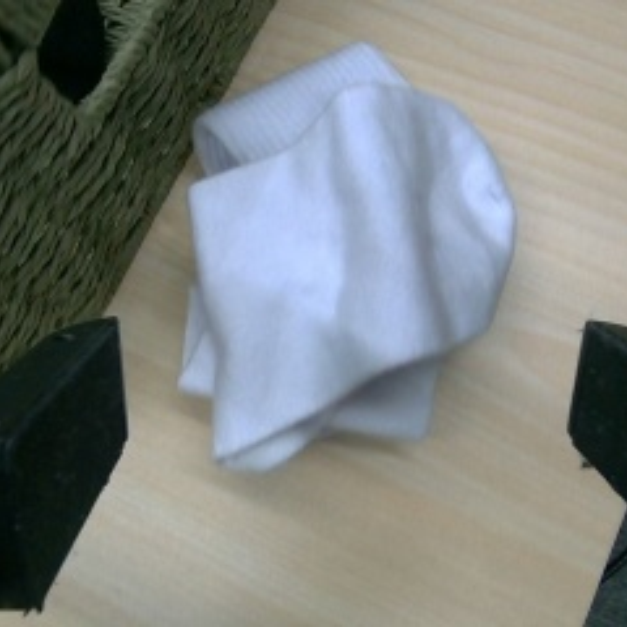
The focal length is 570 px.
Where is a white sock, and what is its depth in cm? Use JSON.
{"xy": [353, 207], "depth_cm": 15.8}
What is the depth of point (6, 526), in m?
0.07
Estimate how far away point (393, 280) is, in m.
0.15
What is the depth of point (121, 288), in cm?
21.8
